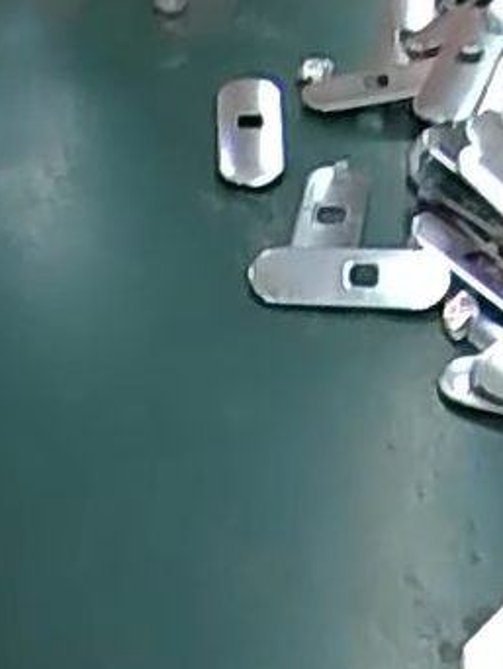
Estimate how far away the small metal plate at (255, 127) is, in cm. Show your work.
Endpoints: (249, 77), (251, 191)
Actual size ≈ 3.4 cm
Size in pixels = √((251 - 249)² + (191 - 77)²) = 114 px
Focal length ≈ 1260 px
Distance from the camera = focal length · actual size / size in pixels = 1260 · 3.4 / 114 = 37.6 cm
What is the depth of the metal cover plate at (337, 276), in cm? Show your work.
Endpoints: (247, 276), (452, 281)
Actual size ≈ 5.4 cm
Size in pixels = √((452 - 247)² + (281 - 276)²) = 205 px
Distance from the camera = focal length · actual size / size in pixels = 1260 · 5.4 / 205 = 33.2 cm
